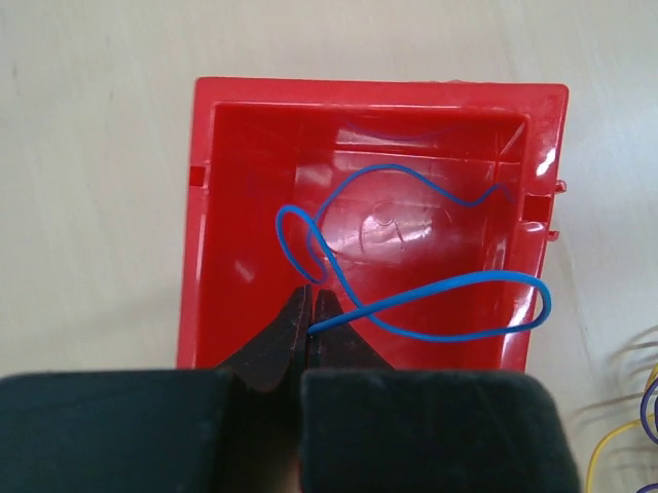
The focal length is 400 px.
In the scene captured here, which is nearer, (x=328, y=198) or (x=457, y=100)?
(x=457, y=100)

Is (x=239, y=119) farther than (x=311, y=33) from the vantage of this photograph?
No

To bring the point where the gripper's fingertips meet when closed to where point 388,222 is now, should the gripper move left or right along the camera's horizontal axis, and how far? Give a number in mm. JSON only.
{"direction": "right", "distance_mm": 34}

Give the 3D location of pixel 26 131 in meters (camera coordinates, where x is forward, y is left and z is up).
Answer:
(0.265, 0.204, 0.080)

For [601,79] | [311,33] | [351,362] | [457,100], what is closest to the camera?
[351,362]

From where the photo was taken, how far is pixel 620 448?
0.181m

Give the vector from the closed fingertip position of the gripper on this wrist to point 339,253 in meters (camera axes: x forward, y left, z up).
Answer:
(0.060, -0.010, 0.016)

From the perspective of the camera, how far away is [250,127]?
0.495 feet

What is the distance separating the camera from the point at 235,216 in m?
0.162

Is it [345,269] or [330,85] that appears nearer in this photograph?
[330,85]

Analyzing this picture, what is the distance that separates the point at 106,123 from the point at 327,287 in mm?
172

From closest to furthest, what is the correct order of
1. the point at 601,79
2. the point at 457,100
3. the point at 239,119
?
the point at 457,100 → the point at 239,119 → the point at 601,79

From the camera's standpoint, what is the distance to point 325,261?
0.695 feet

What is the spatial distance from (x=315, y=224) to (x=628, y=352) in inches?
6.18

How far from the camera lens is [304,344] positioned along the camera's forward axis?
0.303 feet

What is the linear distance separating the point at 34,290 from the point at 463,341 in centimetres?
27.9

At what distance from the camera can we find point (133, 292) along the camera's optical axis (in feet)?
0.820

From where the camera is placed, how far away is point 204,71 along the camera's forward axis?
0.226m

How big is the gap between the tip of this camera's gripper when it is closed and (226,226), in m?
0.045

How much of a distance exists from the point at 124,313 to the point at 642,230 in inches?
11.10

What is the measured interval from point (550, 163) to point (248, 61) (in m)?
0.171

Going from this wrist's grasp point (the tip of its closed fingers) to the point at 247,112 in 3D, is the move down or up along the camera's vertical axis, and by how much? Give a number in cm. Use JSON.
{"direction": "up", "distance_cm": 6.5}

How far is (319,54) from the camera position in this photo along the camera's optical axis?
0.207m

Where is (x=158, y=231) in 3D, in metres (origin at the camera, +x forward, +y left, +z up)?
(0.241, 0.104, 0.013)

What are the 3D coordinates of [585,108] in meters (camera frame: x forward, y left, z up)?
(0.176, -0.112, 0.064)

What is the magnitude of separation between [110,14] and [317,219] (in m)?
0.181

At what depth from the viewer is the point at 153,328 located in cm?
24.7
